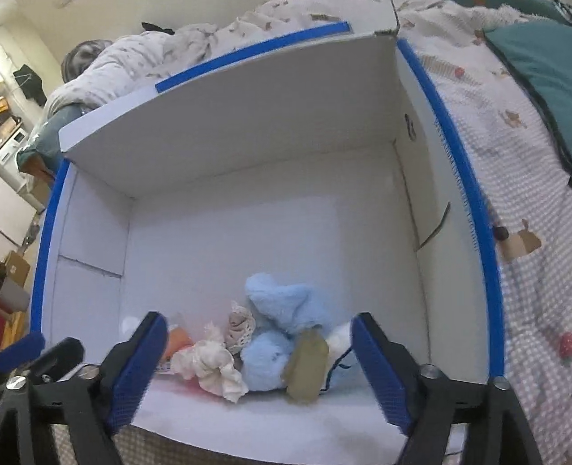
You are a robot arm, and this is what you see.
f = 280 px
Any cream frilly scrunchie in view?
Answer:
Yes
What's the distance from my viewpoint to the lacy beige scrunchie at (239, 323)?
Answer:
18.1 cm
